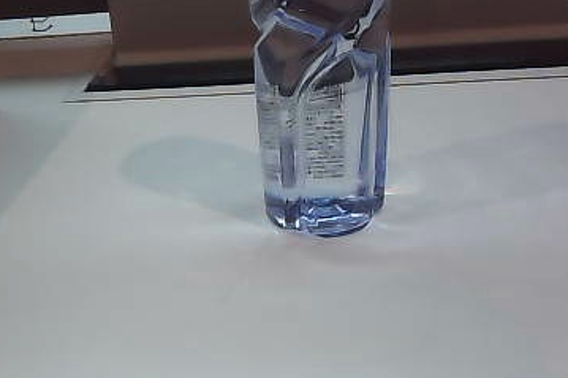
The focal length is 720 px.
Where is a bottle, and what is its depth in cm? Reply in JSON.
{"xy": [323, 68], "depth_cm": 31.8}
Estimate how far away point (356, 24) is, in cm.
30.5
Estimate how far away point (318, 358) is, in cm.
29.4
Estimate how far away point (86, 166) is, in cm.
46.1
